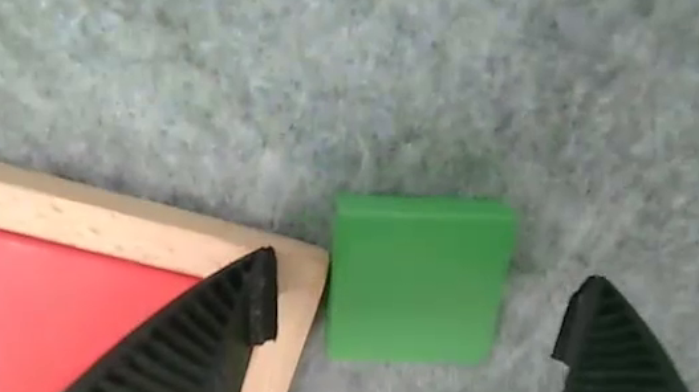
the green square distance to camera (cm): 12.1
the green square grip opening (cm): 3.5
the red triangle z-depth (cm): 12.3
